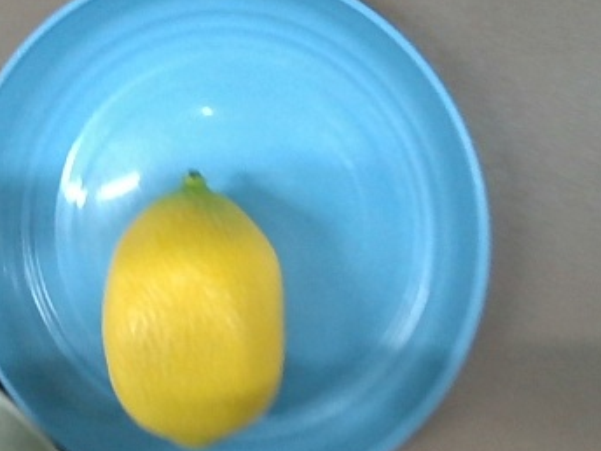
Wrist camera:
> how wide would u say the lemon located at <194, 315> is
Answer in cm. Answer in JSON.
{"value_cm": 5.8}
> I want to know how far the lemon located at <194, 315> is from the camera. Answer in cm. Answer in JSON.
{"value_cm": 20.4}
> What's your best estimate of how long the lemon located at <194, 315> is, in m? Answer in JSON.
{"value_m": 0.092}
